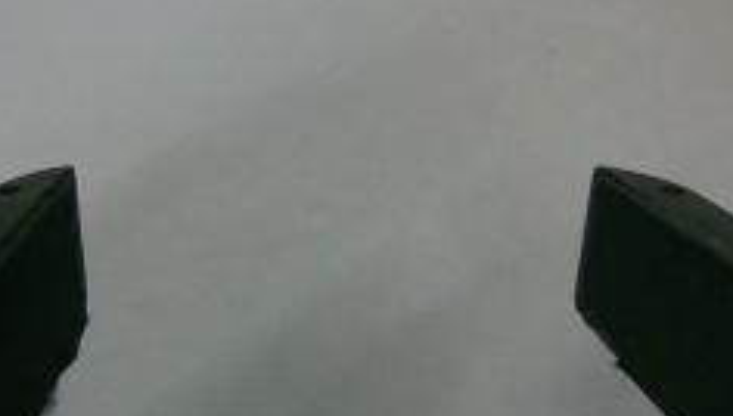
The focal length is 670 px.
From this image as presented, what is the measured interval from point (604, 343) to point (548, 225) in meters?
0.030

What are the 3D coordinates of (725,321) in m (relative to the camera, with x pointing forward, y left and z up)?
(0.083, -0.040, -0.013)

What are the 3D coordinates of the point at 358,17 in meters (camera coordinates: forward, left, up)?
(0.168, 0.002, 0.048)

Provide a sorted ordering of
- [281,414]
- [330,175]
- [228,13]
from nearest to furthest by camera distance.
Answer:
[281,414]
[330,175]
[228,13]

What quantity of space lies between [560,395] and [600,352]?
11 millimetres

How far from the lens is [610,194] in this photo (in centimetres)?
9.8

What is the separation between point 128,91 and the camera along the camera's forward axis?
15.9cm

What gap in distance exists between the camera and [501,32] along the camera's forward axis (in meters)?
0.165

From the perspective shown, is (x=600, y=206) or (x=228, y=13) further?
(x=228, y=13)

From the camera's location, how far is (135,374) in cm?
12.9

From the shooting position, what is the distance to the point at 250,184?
147 millimetres

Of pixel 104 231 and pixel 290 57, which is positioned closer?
pixel 104 231

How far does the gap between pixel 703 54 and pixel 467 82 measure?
5.4 cm

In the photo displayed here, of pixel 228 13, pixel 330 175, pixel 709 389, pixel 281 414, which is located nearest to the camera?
pixel 709 389

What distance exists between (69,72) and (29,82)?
0.011 m

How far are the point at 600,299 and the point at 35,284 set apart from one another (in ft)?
0.251

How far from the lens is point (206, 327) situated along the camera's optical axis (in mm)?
133

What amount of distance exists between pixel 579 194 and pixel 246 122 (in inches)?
2.90

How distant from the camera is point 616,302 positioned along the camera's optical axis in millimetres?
99

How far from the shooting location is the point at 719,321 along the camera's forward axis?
3.30 inches

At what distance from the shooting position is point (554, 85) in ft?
0.519

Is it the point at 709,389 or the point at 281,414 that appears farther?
the point at 281,414

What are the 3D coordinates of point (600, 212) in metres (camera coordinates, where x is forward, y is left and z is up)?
(0.100, -0.033, 0.000)
